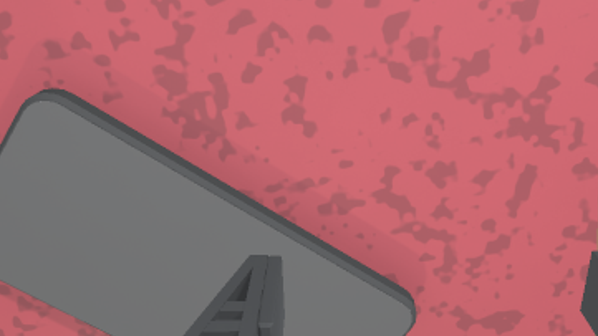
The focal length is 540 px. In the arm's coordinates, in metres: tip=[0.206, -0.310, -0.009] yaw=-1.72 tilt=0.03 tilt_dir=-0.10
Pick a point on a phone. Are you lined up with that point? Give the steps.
Phone: pixel (168, 252)
Spot straight below the gripper: (387, 129)
Error right in the picture ≈ -0.073 m
Error up in the picture ≈ -0.039 m
Picture right, in the arm's axes = (cos(yaw), sin(yaw)) = (cos(-1.72), sin(-1.72)) = (-0.149, -0.989)
Picture up, in the arm's axes = (-sin(yaw), cos(yaw)) = (0.989, -0.149)
Move = error right * picture right + error up * picture up = -0.073 * (-0.149, -0.989) + (-0.039) * (0.989, -0.149) = (-0.028, 0.078) m
Goal = tip + move = (0.206, -0.310) + (-0.028, 0.078) = (0.178, -0.232) m
Distance to move = sqrt((-0.028)^2 + 0.078^2) = 0.083 m
Lined up (within 0.02 m)? 0.083 >= 0.02, so no
